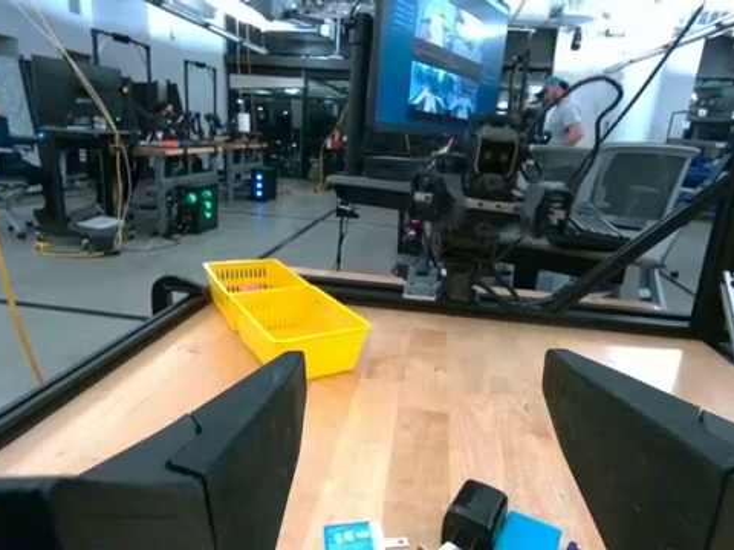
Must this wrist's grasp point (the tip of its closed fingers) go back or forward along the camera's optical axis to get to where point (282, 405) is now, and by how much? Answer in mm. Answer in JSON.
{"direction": "back", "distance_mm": 22}

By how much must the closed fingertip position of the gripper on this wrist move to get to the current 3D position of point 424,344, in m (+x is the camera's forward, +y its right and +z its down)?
(0.521, 0.061, 0.068)

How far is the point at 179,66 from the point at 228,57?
1.738 feet

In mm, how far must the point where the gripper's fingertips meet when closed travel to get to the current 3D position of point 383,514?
277

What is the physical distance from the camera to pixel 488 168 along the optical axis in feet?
1.879

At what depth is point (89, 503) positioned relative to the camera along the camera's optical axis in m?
0.040

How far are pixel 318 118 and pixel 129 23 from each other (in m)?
2.080

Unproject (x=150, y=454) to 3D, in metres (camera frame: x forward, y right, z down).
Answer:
(0.063, -0.028, 0.023)

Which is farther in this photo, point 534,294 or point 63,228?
point 63,228

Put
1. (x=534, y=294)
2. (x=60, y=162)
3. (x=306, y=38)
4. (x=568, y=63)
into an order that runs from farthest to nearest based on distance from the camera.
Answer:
(x=306, y=38) → (x=568, y=63) → (x=60, y=162) → (x=534, y=294)

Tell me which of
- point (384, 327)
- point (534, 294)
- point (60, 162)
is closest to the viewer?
point (384, 327)

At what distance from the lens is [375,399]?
0.492 meters

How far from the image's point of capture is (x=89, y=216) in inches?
181.57

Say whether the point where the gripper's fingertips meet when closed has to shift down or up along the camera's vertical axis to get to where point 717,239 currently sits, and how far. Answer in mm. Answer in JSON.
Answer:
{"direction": "up", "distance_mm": 70}

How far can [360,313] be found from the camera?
73.1cm

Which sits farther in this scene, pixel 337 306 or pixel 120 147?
pixel 120 147

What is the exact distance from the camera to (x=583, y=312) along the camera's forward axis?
0.733 metres

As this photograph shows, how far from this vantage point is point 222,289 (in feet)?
2.083

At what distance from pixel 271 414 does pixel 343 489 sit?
315 mm

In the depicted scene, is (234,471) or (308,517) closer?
(234,471)

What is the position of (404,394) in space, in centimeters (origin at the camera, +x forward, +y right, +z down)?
(50.5, 3.9, 12.3)

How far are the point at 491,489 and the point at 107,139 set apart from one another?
4.718 m

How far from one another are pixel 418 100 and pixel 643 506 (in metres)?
1.240

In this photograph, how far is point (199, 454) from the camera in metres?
0.063

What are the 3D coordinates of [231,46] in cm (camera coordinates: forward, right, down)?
(537.7, -145.8, -246.9)

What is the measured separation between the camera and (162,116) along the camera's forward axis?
4.573 meters

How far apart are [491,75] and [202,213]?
3850 millimetres
